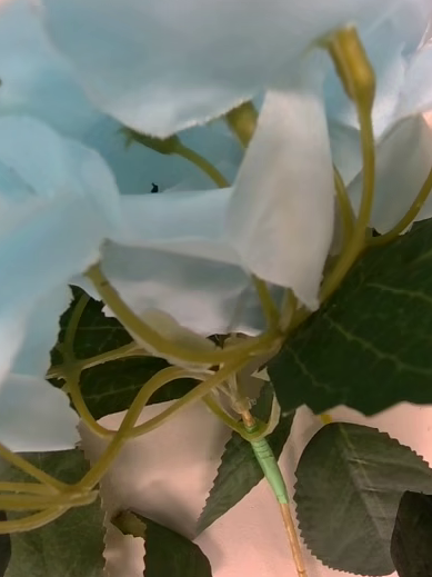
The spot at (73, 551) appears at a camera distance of 11 cm.
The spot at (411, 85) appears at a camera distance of 6 cm.
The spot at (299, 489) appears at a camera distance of 13 cm.
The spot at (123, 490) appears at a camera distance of 14 cm.
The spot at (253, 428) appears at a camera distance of 11 cm.
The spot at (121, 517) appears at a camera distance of 14 cm.
